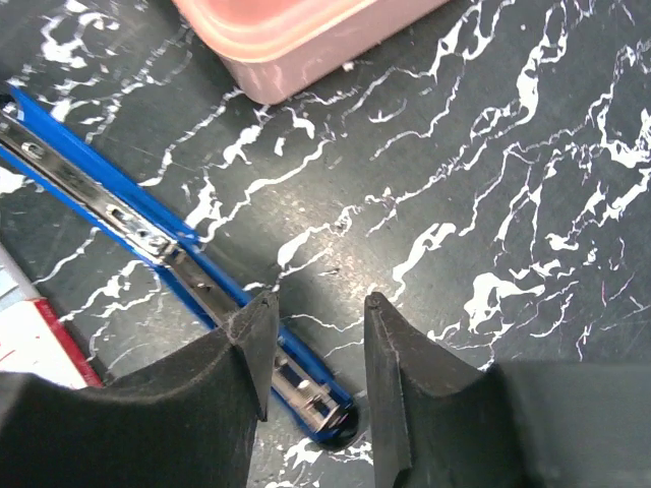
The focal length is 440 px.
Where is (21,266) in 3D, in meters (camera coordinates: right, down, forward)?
(-0.179, 0.014, 0.264)

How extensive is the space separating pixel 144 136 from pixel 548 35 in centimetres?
27.2

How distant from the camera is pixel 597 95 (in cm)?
29.4

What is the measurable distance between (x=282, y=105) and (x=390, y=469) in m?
0.237

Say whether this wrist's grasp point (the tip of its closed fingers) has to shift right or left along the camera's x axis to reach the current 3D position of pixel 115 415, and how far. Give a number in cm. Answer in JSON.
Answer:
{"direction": "left", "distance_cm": 1.9}

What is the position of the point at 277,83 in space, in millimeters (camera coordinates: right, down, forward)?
(-25, -84, 232)

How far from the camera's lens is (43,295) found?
10.42 inches

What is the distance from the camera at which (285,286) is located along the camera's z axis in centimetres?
27.5

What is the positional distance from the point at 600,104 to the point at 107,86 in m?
0.321

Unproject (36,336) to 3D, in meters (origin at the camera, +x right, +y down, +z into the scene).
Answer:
(-0.158, 0.050, 0.245)

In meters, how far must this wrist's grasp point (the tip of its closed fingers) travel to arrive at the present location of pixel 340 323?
0.132

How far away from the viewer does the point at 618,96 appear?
295 mm

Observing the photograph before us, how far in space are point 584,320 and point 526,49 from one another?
187 millimetres

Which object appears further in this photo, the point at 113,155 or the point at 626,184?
the point at 626,184

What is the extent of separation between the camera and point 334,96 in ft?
0.919

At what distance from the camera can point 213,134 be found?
0.898ft

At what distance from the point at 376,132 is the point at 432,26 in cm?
8.0

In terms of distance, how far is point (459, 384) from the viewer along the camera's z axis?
0.237ft

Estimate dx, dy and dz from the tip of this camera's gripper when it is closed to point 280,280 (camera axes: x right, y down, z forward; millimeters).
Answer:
(-25, 3, 126)

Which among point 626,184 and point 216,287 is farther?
point 626,184

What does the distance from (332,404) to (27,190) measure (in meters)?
0.220

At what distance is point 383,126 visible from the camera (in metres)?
0.282

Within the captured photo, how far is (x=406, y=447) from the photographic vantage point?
6.3 centimetres

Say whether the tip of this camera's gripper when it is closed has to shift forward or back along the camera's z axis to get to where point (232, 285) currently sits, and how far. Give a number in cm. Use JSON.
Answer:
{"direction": "forward", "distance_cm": 11.7}

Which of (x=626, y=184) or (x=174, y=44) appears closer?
(x=174, y=44)
